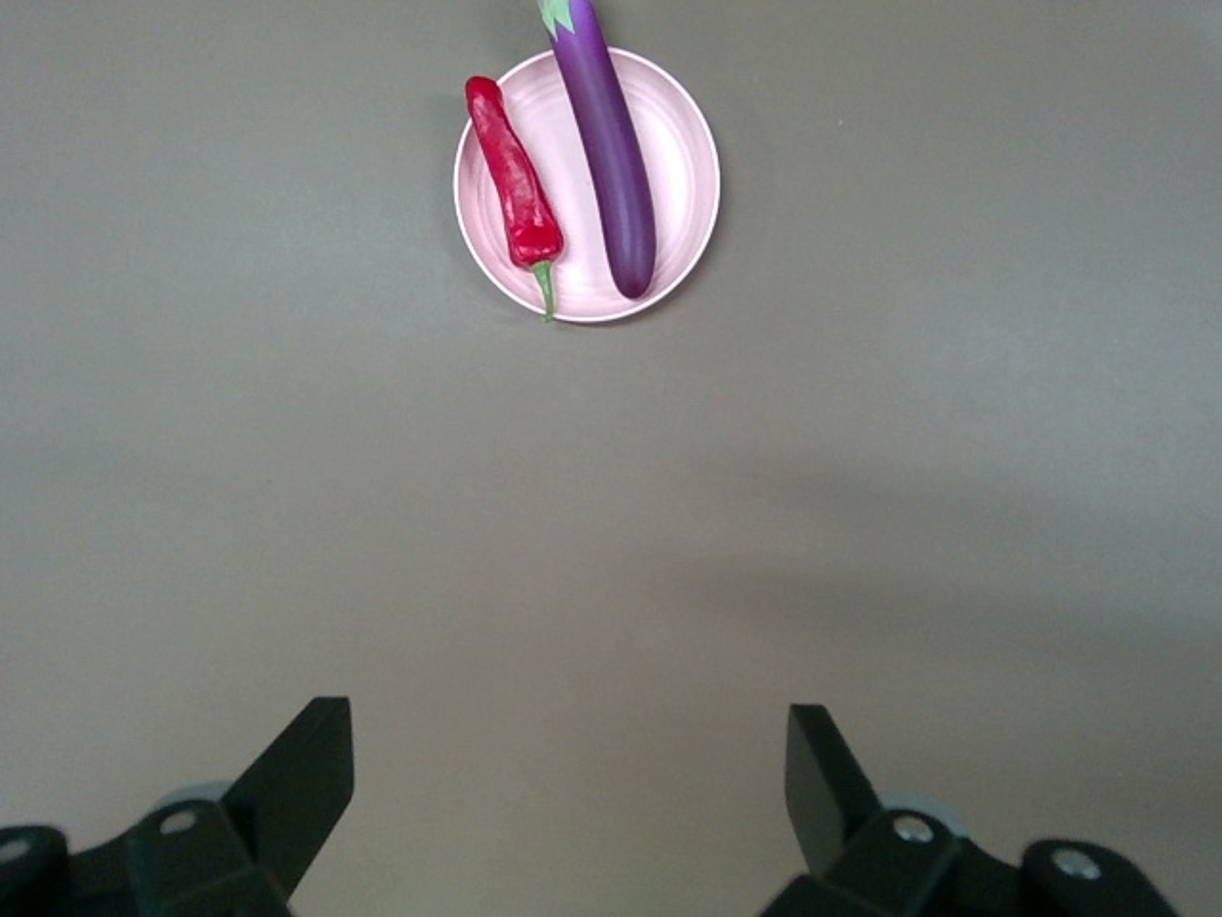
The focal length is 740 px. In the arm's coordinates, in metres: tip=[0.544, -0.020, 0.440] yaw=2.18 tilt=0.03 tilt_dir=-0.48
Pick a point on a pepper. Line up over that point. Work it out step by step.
Pepper: at (531, 230)
Where the gripper would land: (621, 486)
Gap right in the image ≈ -0.062 m
Gap up in the image ≈ 0.197 m
Image right, in the arm's axes = (cos(yaw), sin(yaw)) = (cos(2.18), sin(2.18)) = (-0.572, 0.820)
Image up, in the arm's axes = (-sin(yaw), cos(yaw)) = (-0.820, -0.572)
Move = gap right × image right + gap up × image up = -0.062 × (-0.572, 0.820) + 0.197 × (-0.820, -0.572) = (-0.126, -0.164) m
Goal = tip + move = (0.544, -0.020) + (-0.126, -0.164) = (0.418, -0.184) m
Length of the move = √((-0.126)² + (-0.164)²) = 0.207 m
Already lined up (within 0.02 m)? 0.207 ≥ 0.02, so no
